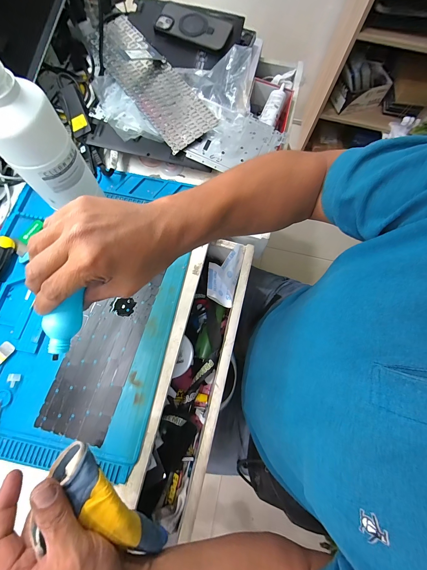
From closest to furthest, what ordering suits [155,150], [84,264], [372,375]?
1. [84,264]
2. [372,375]
3. [155,150]

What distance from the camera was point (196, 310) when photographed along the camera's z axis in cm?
50.1

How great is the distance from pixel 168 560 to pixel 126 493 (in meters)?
0.099

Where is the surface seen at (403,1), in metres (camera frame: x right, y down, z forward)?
(0.553, -0.824, 0.731)

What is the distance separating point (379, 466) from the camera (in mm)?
193

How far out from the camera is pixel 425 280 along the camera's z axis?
21.5cm

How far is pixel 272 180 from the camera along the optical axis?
0.969 feet

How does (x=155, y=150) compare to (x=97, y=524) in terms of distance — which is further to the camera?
(x=155, y=150)

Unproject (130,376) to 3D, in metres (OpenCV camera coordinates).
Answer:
(-0.123, 0.135, 0.373)

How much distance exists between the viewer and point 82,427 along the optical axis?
34.7cm

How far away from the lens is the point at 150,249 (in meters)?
0.224

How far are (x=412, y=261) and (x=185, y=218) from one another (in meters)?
0.216

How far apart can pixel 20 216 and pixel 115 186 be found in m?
0.169

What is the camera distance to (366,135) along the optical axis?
1.182 m

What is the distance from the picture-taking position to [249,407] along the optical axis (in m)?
0.408

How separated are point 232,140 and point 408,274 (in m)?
0.382

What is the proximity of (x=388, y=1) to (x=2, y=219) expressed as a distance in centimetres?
114.8

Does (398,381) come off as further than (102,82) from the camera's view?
No

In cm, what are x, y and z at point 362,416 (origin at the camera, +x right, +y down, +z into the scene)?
(12.9, 11.4, 21.8)

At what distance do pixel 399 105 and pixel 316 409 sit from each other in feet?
4.243

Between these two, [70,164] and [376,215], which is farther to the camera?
[70,164]

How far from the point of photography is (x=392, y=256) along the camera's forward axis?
252mm

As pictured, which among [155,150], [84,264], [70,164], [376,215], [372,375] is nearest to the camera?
[84,264]
